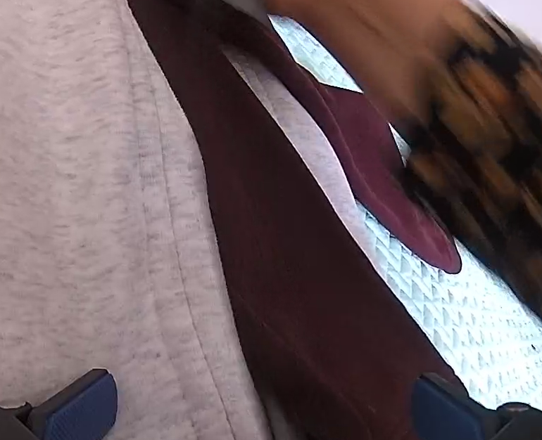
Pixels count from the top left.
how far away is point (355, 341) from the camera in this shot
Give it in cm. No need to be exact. 22 cm
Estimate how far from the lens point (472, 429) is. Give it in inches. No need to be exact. 4 in
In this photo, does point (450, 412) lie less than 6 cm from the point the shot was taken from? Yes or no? no
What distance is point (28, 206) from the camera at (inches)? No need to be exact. 6 in
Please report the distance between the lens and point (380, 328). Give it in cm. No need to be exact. 23 cm
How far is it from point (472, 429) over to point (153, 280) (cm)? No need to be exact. 11 cm
